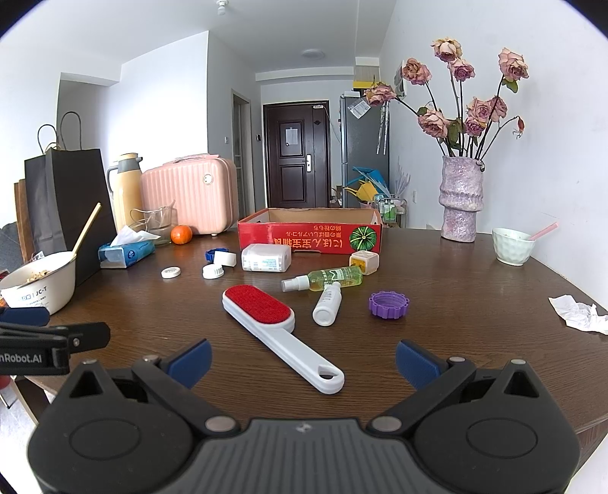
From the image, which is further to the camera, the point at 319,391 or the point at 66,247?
the point at 66,247

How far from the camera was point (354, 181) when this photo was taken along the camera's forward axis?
292.9 centimetres

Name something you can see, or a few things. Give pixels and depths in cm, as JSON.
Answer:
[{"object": "lint brush", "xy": [274, 323], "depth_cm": 31.1}, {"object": "green spray bottle", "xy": [327, 279], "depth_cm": 42.8}, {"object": "purple cap", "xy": [388, 304], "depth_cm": 35.2}, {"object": "white box", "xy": [266, 257], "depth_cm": 50.9}, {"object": "white bottle", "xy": [328, 304], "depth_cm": 34.7}, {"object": "dark wooden bench", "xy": [475, 304], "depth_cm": 37.6}]

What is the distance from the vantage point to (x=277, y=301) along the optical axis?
35.3 cm

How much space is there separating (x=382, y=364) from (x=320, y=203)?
15.876 feet

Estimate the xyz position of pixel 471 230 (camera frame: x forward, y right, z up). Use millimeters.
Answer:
(688, 465, 123)

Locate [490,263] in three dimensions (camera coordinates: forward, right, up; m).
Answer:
(0.536, 0.414, 0.024)

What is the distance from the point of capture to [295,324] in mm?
354

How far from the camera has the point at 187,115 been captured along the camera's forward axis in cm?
254.6

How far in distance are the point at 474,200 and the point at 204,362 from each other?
29.96 inches

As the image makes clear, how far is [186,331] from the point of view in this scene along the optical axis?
0.338m

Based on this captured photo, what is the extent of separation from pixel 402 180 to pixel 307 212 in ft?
6.145

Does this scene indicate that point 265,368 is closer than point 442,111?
Yes

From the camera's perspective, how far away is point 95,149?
56.0 cm

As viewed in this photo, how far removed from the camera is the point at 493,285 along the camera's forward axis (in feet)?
1.425

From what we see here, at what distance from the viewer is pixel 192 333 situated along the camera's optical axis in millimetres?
335

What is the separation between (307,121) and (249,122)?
108.3 cm

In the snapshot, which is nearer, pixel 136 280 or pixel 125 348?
pixel 125 348
